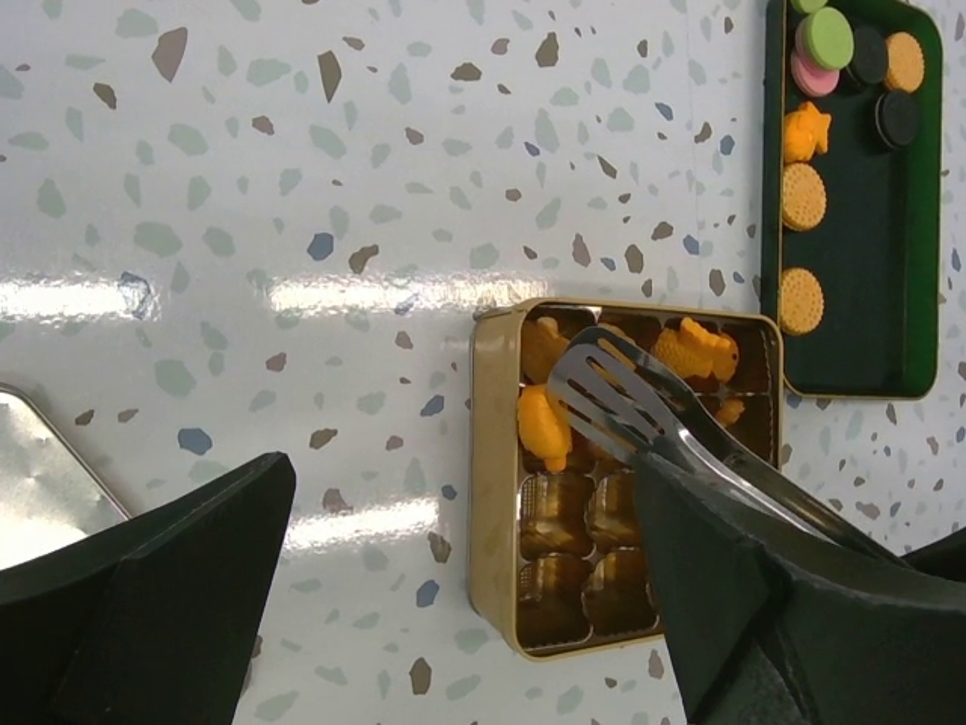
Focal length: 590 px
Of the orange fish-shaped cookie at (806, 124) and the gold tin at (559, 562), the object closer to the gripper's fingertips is the gold tin.
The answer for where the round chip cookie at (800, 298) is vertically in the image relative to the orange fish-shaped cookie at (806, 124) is down.
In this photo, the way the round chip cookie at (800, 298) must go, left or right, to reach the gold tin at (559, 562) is left.
